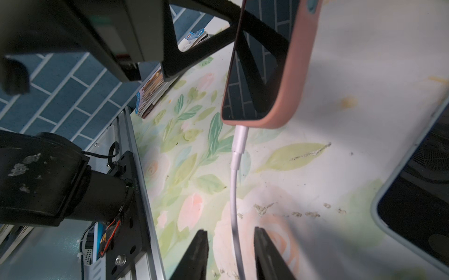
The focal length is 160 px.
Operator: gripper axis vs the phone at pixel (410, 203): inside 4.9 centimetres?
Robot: No.
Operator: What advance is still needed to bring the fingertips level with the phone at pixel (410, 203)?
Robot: Around 0.9 centimetres.
